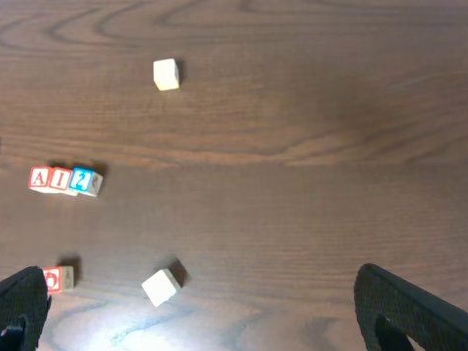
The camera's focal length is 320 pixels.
Say the depth of the cube at (161, 287). (in cm) No need to be exact. Return JSON. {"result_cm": 37}
Determine the physical width of the cube at (161, 287). (in cm) No need to be exact. Return JSON. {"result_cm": 4}
